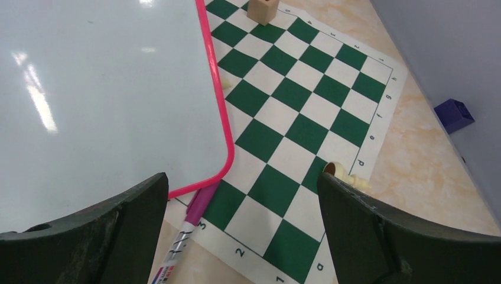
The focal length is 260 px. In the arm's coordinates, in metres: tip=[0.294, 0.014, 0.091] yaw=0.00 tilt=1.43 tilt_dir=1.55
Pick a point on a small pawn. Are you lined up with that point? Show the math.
Small pawn: pixel (332, 165)
Where the gripper would land, going straight down: (233, 217)
Offset right in the image ≈ 0.088 m
Offset up in the image ≈ 0.045 m
Image right, in the arm's axes = (cos(yaw), sin(yaw)) = (cos(0.00), sin(0.00)) = (1.000, 0.000)
Image up, in the arm's axes = (-sin(yaw), cos(yaw)) = (0.000, 1.000)
Move = offset right × image right + offset up × image up = 0.088 × (1.000, 0.000) + 0.045 × (0.000, 1.000) = (0.088, 0.045) m
Goal = tip + move = (0.294, 0.014) + (0.088, 0.045) = (0.382, 0.059) m
Length of the move = √(0.088² + 0.045²) = 0.099 m
Lined up (within 0.02 m)? 0.099 ≥ 0.02, so no
